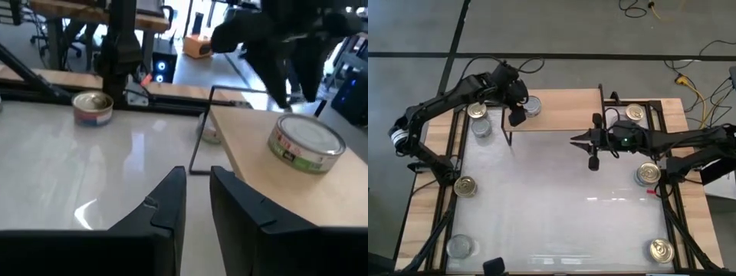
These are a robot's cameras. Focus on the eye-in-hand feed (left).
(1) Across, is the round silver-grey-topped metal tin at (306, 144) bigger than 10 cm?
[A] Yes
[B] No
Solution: [B]
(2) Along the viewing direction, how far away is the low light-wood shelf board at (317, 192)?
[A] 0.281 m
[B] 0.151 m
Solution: [A]
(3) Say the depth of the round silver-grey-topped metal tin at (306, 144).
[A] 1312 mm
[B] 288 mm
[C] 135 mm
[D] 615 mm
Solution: [B]
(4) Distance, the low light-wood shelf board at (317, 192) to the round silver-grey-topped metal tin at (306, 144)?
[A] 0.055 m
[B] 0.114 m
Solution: [A]
